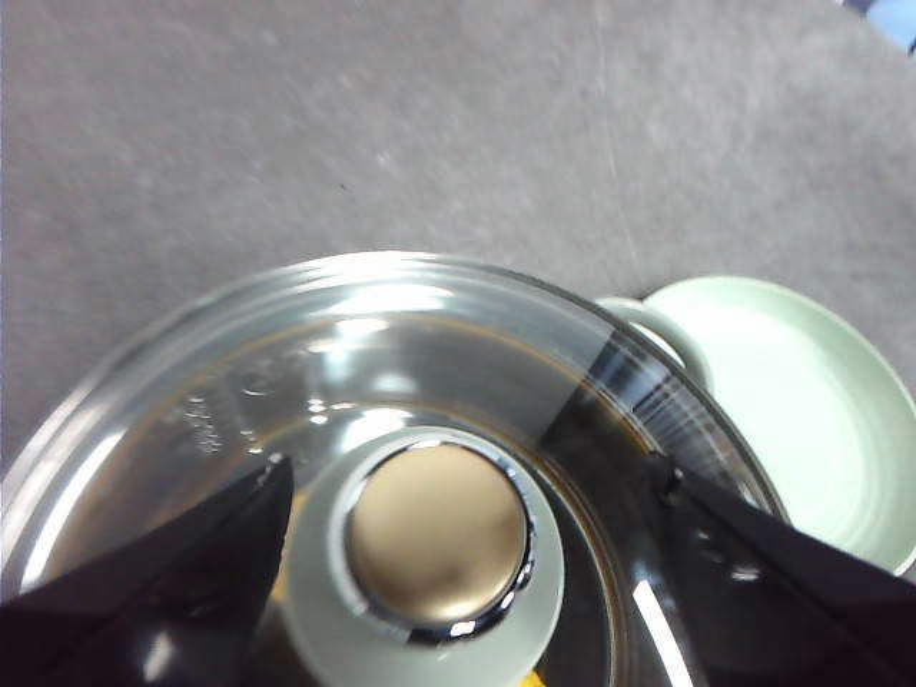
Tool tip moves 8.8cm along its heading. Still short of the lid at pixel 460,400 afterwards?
yes
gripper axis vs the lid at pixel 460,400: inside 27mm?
no
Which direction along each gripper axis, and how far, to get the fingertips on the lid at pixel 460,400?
left: 0.4cm; down: 4.7cm; forward: 13.4cm
